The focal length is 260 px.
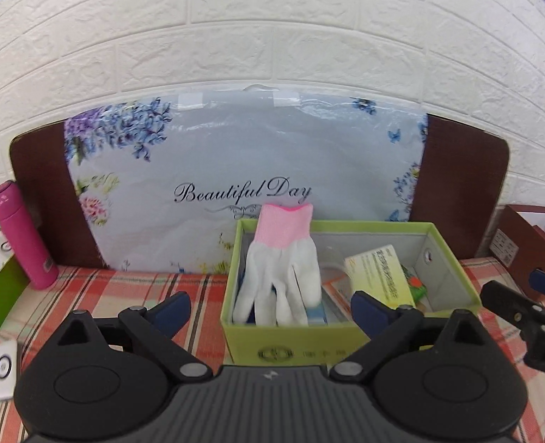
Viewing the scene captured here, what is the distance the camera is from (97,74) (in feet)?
0.803

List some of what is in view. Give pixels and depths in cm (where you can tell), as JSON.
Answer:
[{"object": "yellow medicine carton", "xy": [378, 275], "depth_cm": 29.1}, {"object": "pink cuff", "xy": [284, 227], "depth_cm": 31.2}, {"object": "pink bottle", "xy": [24, 234]}, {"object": "green open box", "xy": [447, 252], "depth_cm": 28.9}]

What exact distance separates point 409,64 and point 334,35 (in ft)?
0.352

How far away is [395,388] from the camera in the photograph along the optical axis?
0.047 meters

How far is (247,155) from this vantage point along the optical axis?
0.983 ft

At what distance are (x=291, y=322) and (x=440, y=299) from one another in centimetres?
22.6

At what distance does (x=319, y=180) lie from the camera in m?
0.321

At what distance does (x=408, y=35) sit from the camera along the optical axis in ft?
0.787

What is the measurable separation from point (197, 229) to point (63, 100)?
11.17 inches

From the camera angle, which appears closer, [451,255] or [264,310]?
[264,310]

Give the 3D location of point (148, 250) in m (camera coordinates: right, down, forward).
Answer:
(-0.189, 0.043, 0.367)

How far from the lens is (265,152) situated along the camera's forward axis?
11.80 inches

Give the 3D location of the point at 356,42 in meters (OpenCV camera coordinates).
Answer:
(0.101, -0.217, 0.252)

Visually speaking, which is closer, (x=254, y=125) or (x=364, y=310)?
(x=364, y=310)

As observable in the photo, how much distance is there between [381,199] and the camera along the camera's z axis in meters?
0.338

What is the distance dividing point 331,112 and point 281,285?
0.656ft

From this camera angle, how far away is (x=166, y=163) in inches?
11.64

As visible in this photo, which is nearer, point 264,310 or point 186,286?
point 264,310
